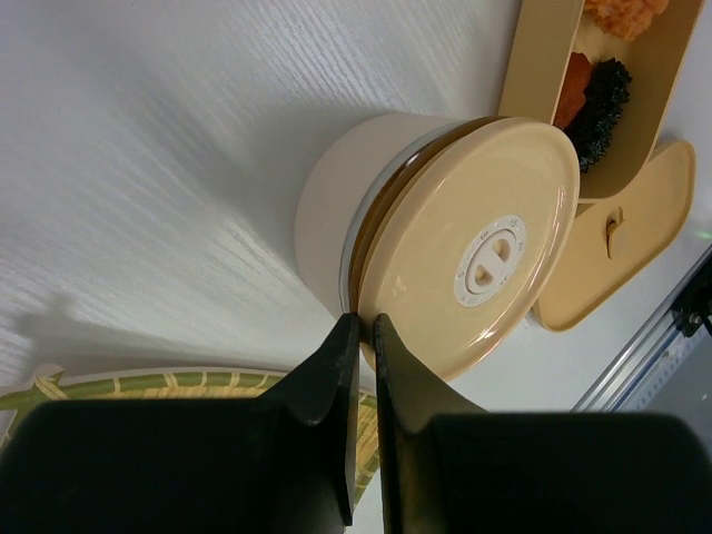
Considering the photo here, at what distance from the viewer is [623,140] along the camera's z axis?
278mm

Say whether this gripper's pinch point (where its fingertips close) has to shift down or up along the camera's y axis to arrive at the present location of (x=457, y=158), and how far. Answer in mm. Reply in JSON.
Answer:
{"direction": "up", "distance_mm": 53}

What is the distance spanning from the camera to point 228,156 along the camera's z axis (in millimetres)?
187

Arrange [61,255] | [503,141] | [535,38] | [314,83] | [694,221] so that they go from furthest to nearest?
1. [694,221]
2. [535,38]
3. [314,83]
4. [61,255]
5. [503,141]

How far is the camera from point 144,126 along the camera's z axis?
0.167 m

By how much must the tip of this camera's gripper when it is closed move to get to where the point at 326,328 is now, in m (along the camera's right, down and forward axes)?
(-0.021, 0.016, 0.098)

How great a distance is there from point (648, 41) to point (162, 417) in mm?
331

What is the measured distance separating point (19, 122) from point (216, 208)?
0.073m

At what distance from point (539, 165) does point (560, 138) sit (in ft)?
0.038

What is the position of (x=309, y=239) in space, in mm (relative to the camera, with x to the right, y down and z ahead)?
(-23, -12, 192)

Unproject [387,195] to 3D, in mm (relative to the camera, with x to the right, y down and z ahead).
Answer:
(8, -23, 141)

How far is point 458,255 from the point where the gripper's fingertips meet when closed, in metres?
0.043

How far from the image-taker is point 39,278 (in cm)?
16.9

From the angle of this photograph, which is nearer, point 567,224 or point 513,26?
point 567,224

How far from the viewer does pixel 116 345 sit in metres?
0.193

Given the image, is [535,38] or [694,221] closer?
[535,38]

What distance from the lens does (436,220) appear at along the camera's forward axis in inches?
5.55

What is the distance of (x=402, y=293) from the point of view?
5.86 inches

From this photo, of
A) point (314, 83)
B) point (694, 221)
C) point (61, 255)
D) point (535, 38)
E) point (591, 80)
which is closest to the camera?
point (61, 255)

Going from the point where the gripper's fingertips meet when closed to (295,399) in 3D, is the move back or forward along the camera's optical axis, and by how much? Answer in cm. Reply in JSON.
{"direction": "back", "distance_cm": 7.2}

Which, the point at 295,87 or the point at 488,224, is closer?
the point at 488,224

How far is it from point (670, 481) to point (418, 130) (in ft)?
0.501

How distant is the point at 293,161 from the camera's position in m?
0.202

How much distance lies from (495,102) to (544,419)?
246 millimetres

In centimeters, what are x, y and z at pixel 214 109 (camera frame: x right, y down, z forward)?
(-6.0, -6.5, 17.7)

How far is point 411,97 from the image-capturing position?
21.9cm

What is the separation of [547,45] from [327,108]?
0.375 ft
